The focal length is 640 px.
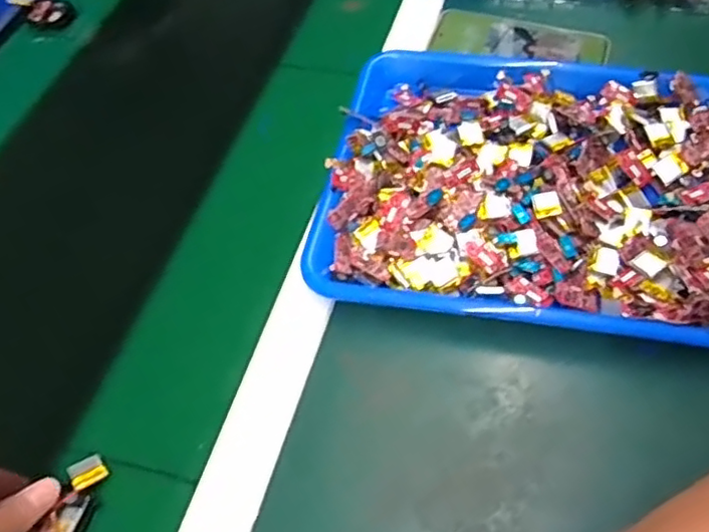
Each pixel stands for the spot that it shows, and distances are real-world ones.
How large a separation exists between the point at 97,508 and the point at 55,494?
0.026 metres

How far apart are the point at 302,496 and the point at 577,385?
0.608 feet

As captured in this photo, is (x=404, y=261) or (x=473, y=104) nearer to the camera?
(x=404, y=261)

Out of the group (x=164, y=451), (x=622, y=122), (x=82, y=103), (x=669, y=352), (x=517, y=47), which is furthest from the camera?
(x=82, y=103)

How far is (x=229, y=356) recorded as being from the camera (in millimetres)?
462

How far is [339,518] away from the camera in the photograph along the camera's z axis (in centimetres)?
39.8

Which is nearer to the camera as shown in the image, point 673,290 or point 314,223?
point 673,290

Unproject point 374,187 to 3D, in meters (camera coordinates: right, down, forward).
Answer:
(0.016, -0.058, 0.465)

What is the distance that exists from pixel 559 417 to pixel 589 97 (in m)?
0.276

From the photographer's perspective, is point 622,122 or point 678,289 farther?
point 622,122

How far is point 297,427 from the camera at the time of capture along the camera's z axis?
41.9 centimetres

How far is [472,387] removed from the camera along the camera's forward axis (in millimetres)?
415

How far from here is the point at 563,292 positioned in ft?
1.383

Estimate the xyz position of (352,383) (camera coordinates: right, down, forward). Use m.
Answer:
(0.001, 0.076, 0.426)

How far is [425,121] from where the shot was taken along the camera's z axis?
1.744 ft

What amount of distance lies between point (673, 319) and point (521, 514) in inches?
6.20

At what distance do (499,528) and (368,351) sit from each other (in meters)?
0.134

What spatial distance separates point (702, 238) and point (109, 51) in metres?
1.187

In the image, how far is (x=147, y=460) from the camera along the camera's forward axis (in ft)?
1.406

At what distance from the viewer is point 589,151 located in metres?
0.464

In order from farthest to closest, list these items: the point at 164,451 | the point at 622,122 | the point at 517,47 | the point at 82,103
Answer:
the point at 82,103
the point at 517,47
the point at 622,122
the point at 164,451

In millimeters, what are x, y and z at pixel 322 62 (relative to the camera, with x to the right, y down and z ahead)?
(-28, -192, 602)

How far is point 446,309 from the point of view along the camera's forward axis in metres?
0.424
